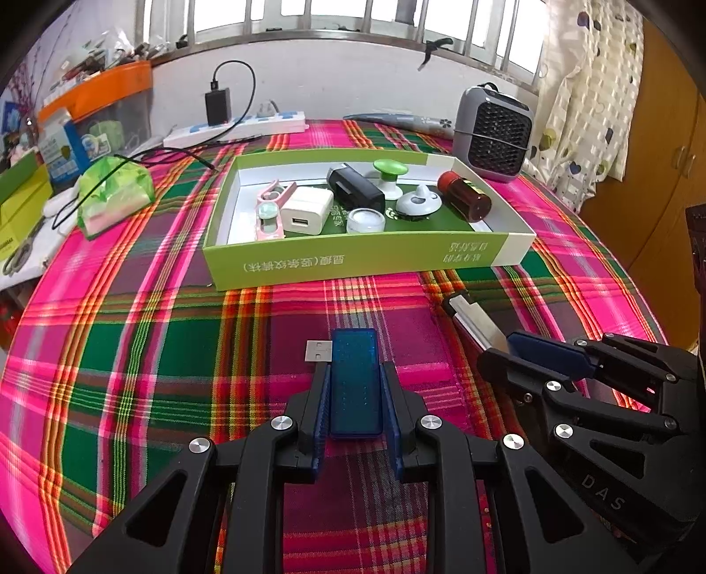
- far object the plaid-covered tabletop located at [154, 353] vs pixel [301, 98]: Pixel [301, 98].
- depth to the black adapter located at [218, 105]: 32.6 cm.
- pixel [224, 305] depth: 15.1 cm.
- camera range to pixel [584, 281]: 20.7 cm.
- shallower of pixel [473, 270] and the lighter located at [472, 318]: The lighter located at [472, 318].
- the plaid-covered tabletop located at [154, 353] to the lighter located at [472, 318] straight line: 18.4 cm.
